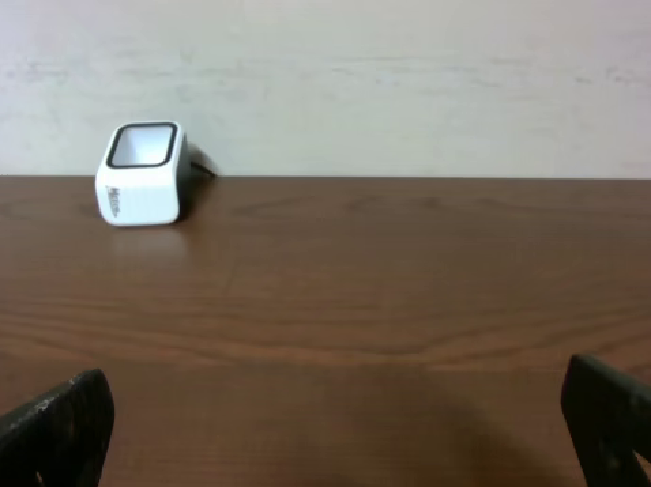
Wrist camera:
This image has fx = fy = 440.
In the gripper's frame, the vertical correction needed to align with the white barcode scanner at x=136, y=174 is 5.6 centimeters down.
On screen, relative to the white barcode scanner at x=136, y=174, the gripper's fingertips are lower.
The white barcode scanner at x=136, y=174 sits 43.4 centimeters from the gripper's fingertips.
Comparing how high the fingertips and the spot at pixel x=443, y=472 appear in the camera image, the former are higher.
